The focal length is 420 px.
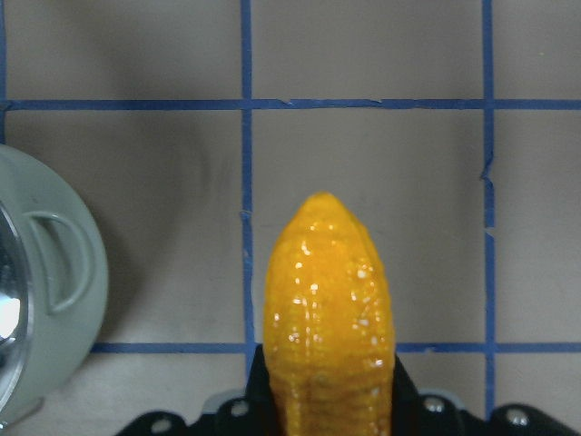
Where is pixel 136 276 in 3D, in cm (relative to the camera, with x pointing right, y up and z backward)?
(-15.7, -6.0, -41.3)

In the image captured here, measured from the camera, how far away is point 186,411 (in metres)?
0.41

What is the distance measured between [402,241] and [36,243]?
1.015 feet

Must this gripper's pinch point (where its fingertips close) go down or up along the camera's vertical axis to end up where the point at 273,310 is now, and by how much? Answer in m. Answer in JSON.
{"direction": "up", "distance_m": 0.030}

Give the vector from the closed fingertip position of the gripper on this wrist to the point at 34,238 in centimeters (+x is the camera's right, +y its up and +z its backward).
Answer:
(-19.2, 4.4, -13.0)

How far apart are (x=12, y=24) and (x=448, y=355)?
0.54m

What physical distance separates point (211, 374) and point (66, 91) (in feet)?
1.02

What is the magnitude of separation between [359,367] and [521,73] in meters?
0.40

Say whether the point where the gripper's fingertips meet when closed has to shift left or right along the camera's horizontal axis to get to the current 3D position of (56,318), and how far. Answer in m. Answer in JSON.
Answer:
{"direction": "left", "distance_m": 0.184}

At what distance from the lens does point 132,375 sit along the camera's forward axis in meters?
0.41

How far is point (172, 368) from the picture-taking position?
0.41 meters

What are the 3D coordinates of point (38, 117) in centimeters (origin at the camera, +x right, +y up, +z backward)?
(-25.3, 9.6, -41.0)

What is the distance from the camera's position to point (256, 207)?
412 mm

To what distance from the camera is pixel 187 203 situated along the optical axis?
41.2 centimetres

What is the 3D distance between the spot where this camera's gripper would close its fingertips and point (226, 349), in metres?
0.28

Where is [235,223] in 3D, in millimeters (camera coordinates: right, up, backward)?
(-59, -9, -412)

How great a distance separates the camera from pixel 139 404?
0.41 metres

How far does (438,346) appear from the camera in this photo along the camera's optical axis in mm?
413

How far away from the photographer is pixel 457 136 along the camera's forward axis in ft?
1.34

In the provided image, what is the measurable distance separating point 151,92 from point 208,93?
0.06 m

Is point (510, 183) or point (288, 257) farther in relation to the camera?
point (510, 183)

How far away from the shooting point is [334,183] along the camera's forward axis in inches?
16.19

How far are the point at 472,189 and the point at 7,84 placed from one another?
1.534ft

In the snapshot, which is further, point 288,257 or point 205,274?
point 205,274
